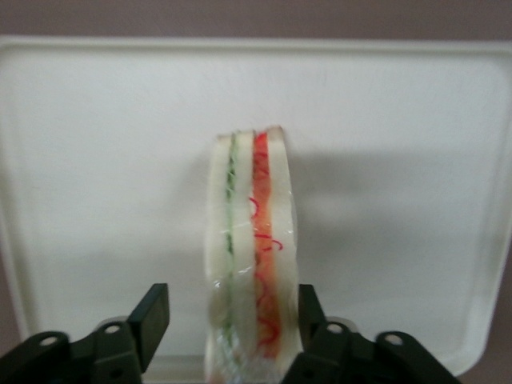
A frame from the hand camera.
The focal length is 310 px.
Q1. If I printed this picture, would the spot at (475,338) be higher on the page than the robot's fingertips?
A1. No.

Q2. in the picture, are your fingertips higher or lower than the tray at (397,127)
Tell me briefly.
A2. In the picture, the fingertips appear lower than the tray at (397,127).

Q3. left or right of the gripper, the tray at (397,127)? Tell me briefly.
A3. Right.

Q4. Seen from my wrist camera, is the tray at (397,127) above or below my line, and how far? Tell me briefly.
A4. Target offset 9.0 cm up.

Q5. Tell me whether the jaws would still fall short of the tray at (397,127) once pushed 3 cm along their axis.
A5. yes

